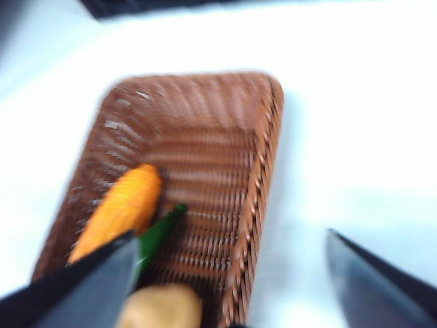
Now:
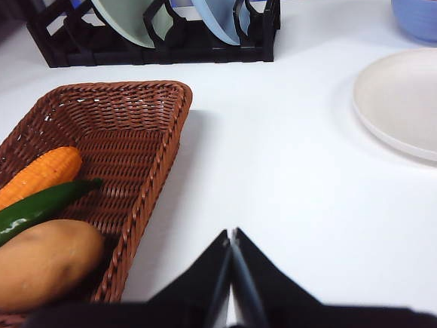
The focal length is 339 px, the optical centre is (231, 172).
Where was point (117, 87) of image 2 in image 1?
[187, 82]
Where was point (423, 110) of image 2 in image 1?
out of view
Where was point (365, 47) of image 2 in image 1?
out of view
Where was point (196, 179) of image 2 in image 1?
[291, 196]
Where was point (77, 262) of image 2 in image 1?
out of view
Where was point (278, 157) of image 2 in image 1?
[398, 166]
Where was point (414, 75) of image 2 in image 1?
out of view
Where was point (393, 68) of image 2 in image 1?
out of view
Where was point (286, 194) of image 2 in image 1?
[414, 228]
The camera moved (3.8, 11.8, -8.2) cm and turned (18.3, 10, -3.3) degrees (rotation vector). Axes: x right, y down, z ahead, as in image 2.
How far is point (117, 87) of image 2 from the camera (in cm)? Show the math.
Match in image 1: (187, 82)
Lens distortion: small
With the camera's turn undone = (187, 82) rotated by (-18.3, -10, 3.3) degrees = (129, 187)
Parallax in y = 187 - 87 = 100 px
Pixels from centre = 187 - 172 = 15 px
Depth = (focal length * move down - pixels from centre * move ahead) / parallax = (339 * 11.8 - 15 * (-8.2)) / 100 = (4000.2 - (-123)) / 100 = 4123.2 / 100 = 41.2 cm
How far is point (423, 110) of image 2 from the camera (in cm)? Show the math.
Match in image 1: out of view, so can't triangulate
Depth by eye ~ 40.2 cm
